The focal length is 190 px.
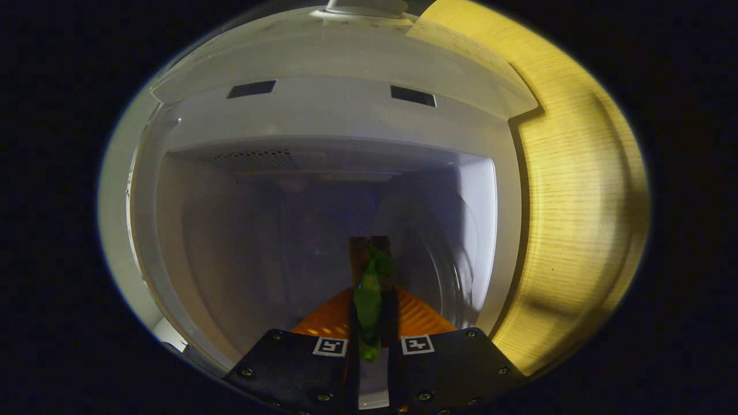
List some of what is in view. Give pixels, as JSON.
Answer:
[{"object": "green leafy food", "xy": [369, 305]}, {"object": "open white microwave", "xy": [323, 115]}]

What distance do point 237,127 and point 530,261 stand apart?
0.259 m

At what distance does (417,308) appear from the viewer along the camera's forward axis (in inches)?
3.71

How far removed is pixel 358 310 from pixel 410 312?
0.097 feet

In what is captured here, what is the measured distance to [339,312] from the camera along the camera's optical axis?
92mm

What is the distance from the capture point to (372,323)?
0.091m

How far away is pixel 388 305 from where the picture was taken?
0.100 m

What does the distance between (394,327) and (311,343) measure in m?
0.041

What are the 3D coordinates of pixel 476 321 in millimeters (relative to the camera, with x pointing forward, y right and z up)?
(112, 82, -99)

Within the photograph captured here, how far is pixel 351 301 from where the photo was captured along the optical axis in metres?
0.106

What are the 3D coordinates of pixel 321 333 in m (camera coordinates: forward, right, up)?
(0.071, -0.026, -0.065)

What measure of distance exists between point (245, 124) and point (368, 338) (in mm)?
141

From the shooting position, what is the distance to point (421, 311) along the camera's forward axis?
0.298ft

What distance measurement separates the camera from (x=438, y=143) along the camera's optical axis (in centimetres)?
9.1

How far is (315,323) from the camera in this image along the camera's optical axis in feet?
0.261
